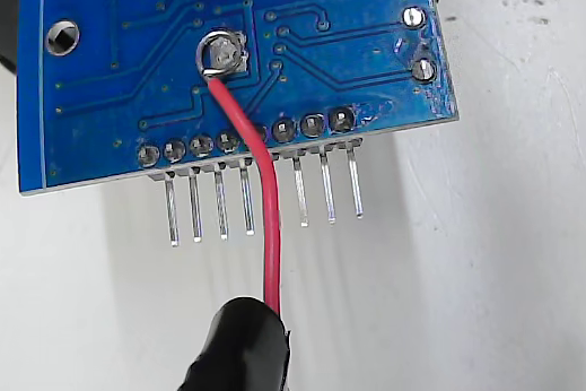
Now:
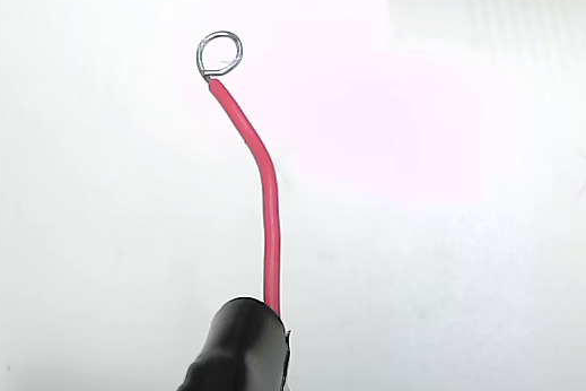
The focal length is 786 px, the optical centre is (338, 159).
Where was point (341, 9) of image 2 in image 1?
[70, 331]
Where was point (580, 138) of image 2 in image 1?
out of view
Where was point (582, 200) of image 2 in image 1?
out of view
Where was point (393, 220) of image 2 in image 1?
out of view
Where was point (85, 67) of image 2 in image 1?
out of view
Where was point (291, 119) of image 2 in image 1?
out of view
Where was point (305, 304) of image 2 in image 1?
out of view
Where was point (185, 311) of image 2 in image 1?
out of view
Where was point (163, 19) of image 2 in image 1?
out of view
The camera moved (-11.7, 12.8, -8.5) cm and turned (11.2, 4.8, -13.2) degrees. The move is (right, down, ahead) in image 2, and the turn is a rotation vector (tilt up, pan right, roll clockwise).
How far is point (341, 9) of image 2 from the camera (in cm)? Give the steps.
In image 1: (70, 331)
Lens distortion: too large to triangulate
Depth ≈ 28.8 cm
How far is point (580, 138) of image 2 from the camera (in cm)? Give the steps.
In image 1: out of view, so can't triangulate
Depth ≈ 26.5 cm
